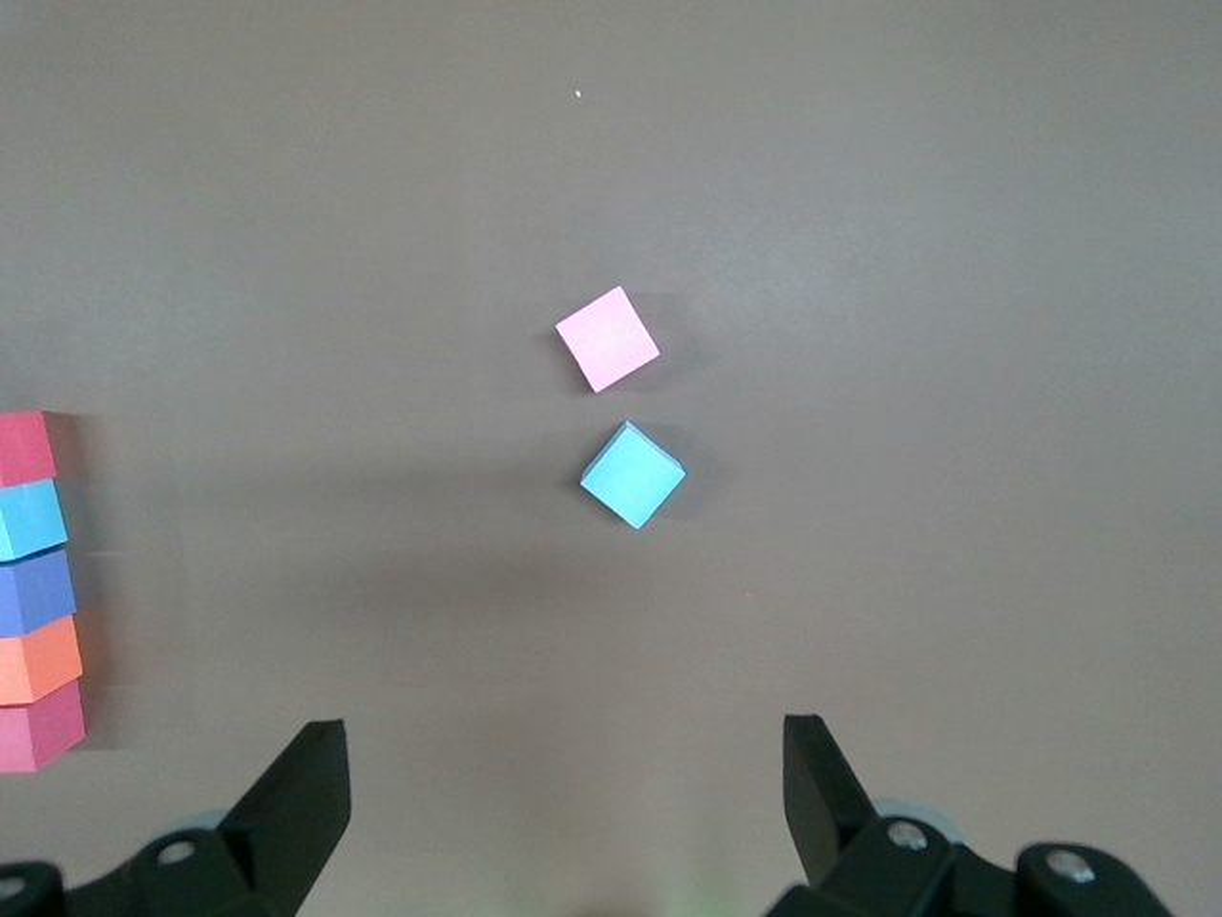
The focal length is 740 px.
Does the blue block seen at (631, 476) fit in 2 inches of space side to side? no
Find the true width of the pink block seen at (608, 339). 2 inches
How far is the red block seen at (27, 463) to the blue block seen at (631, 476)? 21 inches
